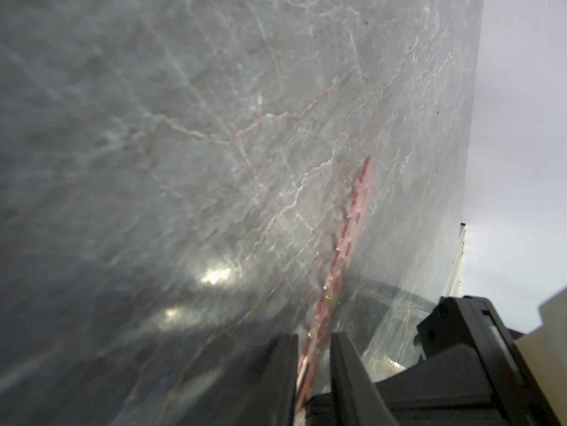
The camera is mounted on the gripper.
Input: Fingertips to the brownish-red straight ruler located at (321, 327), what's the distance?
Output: around 22 millimetres
